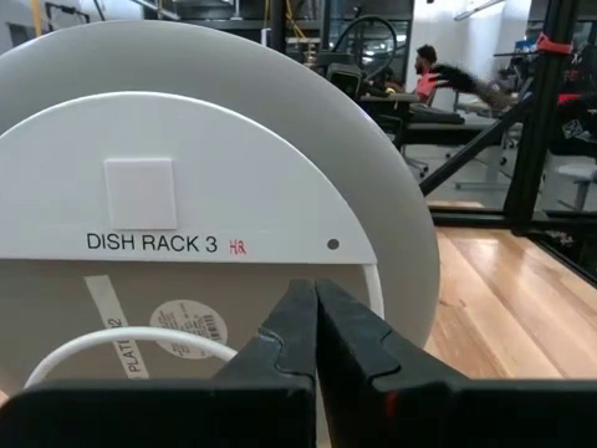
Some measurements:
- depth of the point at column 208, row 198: 146mm
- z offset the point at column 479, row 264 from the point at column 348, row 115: 443mm
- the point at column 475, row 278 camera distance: 555mm
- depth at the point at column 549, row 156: 764mm
